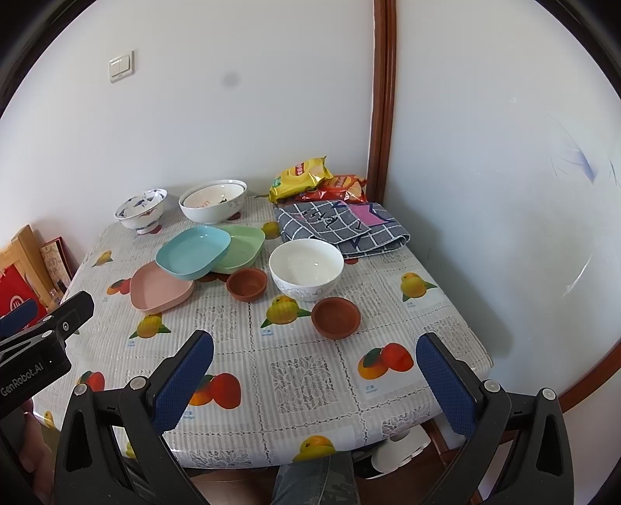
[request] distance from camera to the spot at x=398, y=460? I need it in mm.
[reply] 463 mm
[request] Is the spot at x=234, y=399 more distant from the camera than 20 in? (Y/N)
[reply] N
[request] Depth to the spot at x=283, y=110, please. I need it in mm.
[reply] 610 mm
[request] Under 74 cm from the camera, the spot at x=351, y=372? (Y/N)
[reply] Y
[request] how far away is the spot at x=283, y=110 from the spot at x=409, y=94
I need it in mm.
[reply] 378 mm
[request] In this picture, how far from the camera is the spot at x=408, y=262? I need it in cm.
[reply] 48.1 cm
